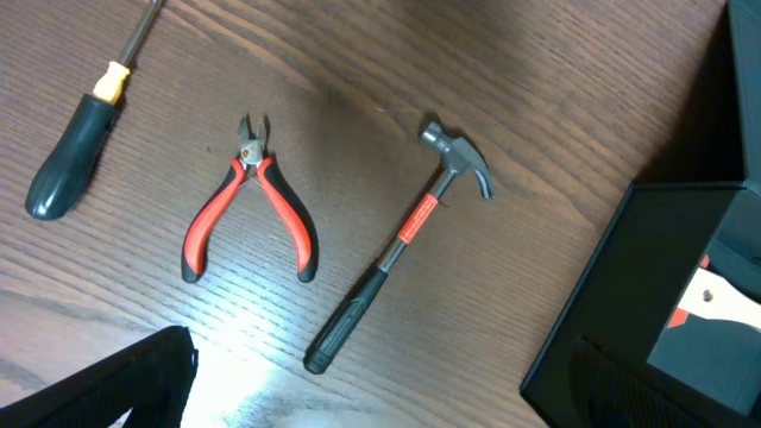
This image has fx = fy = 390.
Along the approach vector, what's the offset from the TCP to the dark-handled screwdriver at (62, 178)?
About 131 mm along the axis.
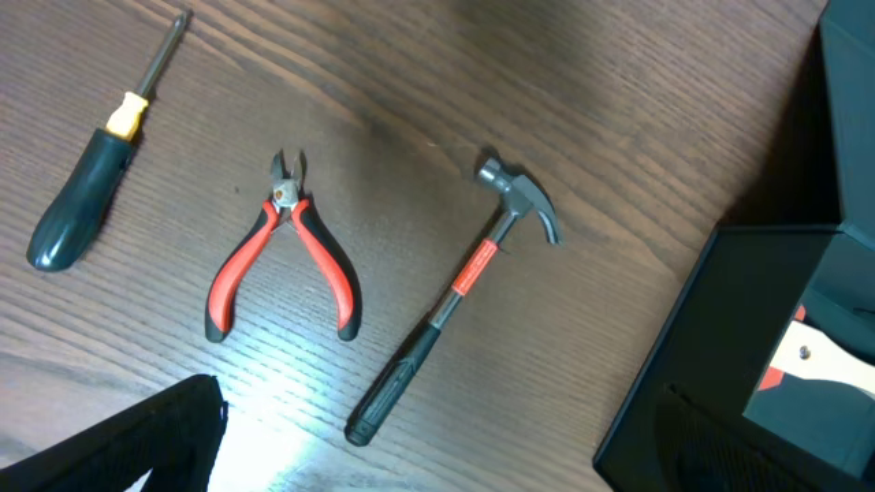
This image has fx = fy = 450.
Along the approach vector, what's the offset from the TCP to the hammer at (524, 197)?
About 178 mm along the axis.
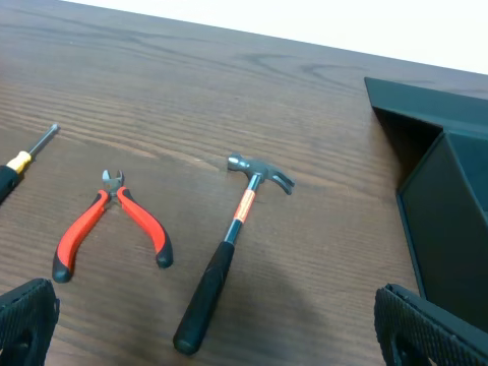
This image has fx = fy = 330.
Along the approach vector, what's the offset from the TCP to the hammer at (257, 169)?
About 216 mm along the axis.
